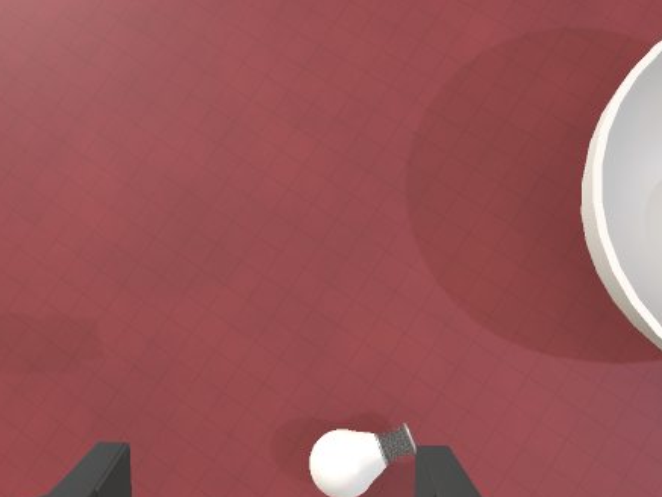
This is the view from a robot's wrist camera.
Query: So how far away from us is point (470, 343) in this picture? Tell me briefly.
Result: The depth is 0.276 meters.
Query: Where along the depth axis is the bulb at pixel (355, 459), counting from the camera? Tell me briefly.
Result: Its depth is about 0.246 meters.
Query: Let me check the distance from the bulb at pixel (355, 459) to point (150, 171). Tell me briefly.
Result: Straight line: 0.161 meters.
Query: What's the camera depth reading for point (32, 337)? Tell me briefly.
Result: Around 0.284 meters.
